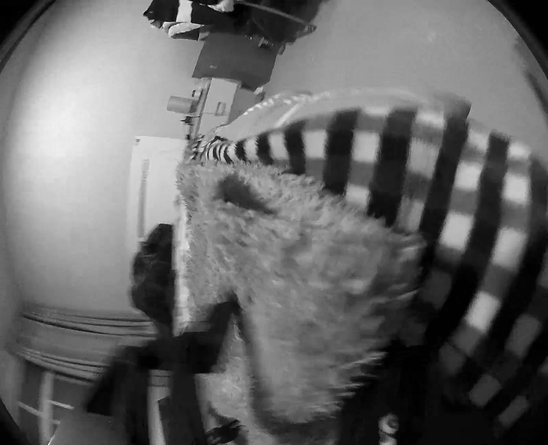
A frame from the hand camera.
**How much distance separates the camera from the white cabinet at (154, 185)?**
It's about 1.71 m away.

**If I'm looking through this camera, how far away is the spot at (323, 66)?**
That's 0.83 m.

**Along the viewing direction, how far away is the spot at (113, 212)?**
Its depth is about 1.67 m.

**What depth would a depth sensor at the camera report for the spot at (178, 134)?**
The depth is 1.69 m.

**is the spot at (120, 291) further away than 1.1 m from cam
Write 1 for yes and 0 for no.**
1

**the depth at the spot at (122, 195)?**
Its depth is about 1.66 m.

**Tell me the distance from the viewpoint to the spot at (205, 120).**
The spot at (205, 120) sits about 1.32 m away.

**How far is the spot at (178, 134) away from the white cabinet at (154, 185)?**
They're about 0.53 m apart.

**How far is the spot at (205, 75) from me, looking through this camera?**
Estimated at 1.43 m.

